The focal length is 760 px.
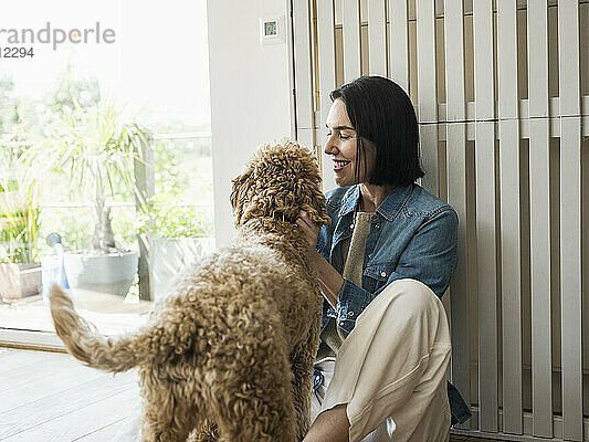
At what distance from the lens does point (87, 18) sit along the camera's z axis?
12.2 feet

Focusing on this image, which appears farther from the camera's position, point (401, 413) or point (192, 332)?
point (401, 413)

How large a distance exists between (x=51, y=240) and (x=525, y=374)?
251cm

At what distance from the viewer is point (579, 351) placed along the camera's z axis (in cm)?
224

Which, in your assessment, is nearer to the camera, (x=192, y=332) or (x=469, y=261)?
(x=192, y=332)

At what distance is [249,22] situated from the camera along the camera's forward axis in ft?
9.38

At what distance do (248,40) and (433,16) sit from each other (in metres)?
0.79

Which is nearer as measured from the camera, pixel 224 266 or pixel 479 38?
pixel 224 266

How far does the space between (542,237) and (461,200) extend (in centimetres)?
27

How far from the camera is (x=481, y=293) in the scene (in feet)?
7.74

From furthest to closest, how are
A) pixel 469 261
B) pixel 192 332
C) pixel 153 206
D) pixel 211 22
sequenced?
1. pixel 153 206
2. pixel 211 22
3. pixel 469 261
4. pixel 192 332

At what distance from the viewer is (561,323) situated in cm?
226

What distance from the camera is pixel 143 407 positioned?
1501 millimetres

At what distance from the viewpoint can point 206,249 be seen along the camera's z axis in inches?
140

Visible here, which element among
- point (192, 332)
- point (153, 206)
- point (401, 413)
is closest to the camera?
point (192, 332)

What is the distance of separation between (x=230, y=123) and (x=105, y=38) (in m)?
1.17

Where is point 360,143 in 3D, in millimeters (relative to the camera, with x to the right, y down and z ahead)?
(195, -229, 2231)

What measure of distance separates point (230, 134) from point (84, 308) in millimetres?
1427

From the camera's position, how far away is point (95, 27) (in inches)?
146

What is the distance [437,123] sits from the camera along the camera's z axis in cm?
240

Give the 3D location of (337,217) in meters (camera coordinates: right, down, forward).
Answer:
(0.14, -0.01, 2.39)

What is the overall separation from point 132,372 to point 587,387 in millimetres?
1910

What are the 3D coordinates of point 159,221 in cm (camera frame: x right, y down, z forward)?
(-66, 0, 368)
